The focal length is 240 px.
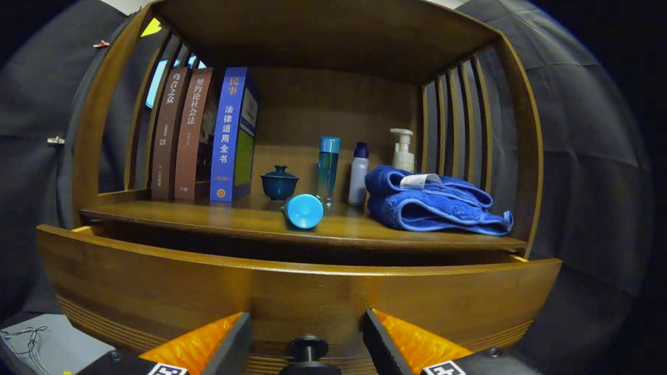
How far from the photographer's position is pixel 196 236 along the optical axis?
18.0 centimetres

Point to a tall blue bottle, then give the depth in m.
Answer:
(328,168), 0.439 m

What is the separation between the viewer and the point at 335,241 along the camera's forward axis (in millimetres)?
189

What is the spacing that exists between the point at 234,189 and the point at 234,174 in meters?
0.028

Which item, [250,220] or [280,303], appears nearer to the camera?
[280,303]

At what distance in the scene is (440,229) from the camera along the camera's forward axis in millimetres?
251

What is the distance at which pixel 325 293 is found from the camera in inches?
5.10

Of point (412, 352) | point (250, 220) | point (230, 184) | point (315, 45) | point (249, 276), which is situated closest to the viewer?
point (412, 352)

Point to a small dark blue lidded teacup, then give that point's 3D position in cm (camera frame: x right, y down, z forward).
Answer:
[279, 183], at (-9.1, -0.9, 40.4)

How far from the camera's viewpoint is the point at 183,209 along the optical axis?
24.1 cm

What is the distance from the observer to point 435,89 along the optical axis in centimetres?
47.5

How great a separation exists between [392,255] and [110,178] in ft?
3.502

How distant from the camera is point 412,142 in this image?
1.829ft

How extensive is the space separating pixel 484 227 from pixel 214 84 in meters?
0.467

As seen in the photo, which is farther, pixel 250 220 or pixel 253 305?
pixel 250 220

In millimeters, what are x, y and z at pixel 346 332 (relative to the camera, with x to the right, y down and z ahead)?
(11, 107, 132)

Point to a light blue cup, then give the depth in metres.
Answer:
[303, 210], 0.204 metres

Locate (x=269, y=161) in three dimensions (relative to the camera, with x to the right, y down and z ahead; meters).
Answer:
(-0.136, -0.066, 0.513)

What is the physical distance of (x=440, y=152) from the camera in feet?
1.504

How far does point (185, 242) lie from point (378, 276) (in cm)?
16.5

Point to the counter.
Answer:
(241,220)

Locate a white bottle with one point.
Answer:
[358, 173]

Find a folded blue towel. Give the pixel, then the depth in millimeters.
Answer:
(431,203), 249 millimeters
